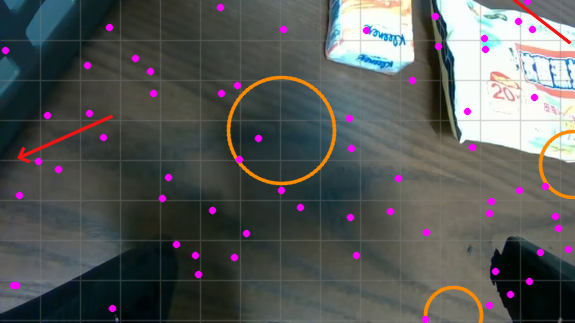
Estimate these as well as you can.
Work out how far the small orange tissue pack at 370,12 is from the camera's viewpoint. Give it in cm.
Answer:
It's about 20.9 cm away.
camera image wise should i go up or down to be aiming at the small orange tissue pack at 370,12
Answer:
Nudge it up.
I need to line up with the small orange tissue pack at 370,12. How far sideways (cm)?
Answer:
About 2.3 cm to the right, I think.
